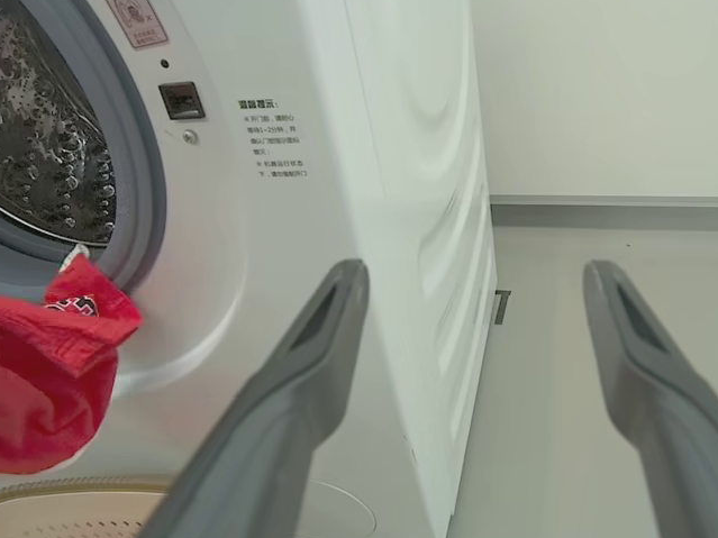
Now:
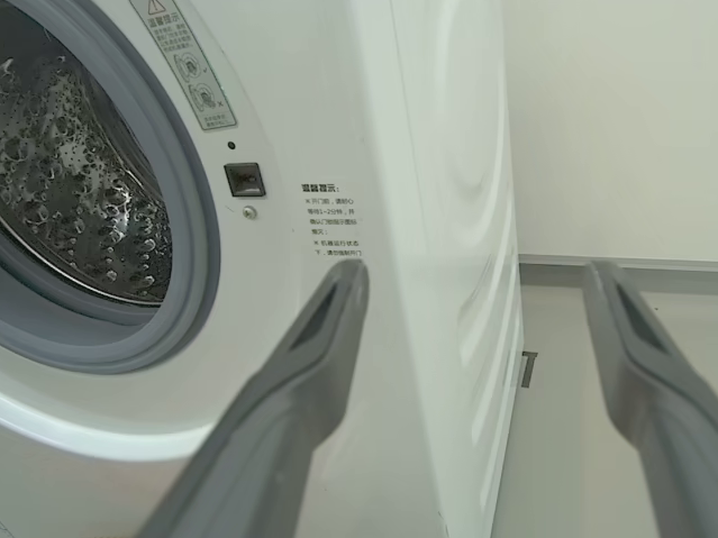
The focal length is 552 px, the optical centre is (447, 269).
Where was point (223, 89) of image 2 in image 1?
[150, 2]
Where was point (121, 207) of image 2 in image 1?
[77, 152]
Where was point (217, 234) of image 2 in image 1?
[159, 161]
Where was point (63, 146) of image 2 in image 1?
[10, 90]
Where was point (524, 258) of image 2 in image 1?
[496, 199]
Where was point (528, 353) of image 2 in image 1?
[501, 291]
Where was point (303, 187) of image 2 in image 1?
[241, 103]
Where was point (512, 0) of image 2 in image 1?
out of view
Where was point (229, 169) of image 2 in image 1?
[165, 89]
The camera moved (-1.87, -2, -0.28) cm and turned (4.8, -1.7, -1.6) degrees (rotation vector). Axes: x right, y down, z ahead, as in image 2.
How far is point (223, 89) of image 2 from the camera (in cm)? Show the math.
Match in image 1: (150, 2)
Lens distortion: small
Without the rotation = (150, 2) rotated by (-4.8, 1.7, 1.6) degrees = (187, 53)
Shift in x = 187 - 223 = -36 px
Pixels from centre = 187 - 447 = -260 px
Depth = (focal length · move right - pixels from centre · move ahead) / shift = (552 · (-1.87) - (-260) · (-0.28)) / (-36) = (-1032.24 - 72.8) / (-36) = -1105.04 / (-36) = 30.7 cm
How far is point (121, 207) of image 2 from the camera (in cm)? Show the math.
Match in image 1: (77, 152)
Lens distortion: small
Without the rotation = (77, 152) rotated by (-4.8, 1.7, 1.6) degrees = (108, 192)
Shift in y = 192 - 207 = -15 px
Pixels from centre = 192 - 269 = -77 px
Depth = (focal length · move down - pixels from centre · move ahead) / shift = (552 · (-2) - (-77) · (-0.28)) / (-15) = (-1104 - 21.56) / (-15) = -1125.56 / (-15) = 75.0 cm
